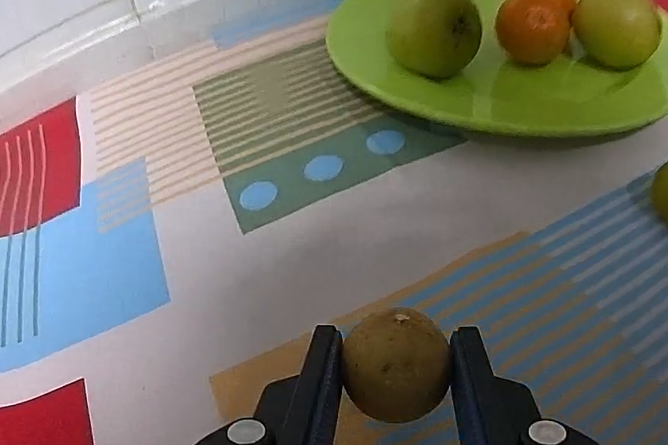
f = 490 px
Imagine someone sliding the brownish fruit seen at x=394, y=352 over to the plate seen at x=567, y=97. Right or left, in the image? right
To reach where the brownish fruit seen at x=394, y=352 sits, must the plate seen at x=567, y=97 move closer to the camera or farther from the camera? closer
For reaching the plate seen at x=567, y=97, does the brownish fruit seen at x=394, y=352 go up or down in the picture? up
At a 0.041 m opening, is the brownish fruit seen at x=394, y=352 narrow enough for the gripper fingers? Yes
